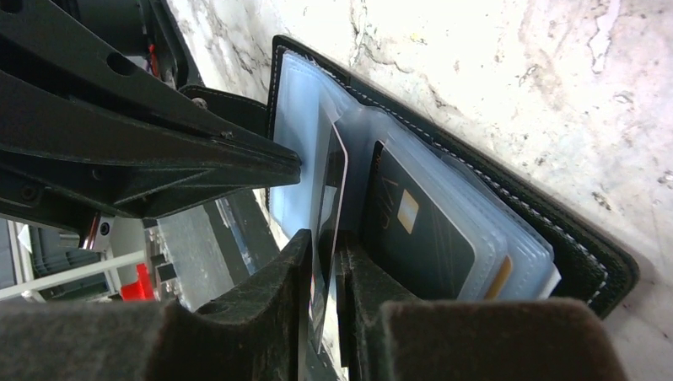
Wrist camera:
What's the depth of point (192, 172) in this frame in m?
0.150
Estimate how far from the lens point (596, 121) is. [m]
0.074
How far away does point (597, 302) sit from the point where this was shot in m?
0.078
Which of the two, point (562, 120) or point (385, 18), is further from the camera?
point (385, 18)
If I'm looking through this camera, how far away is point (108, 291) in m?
1.813
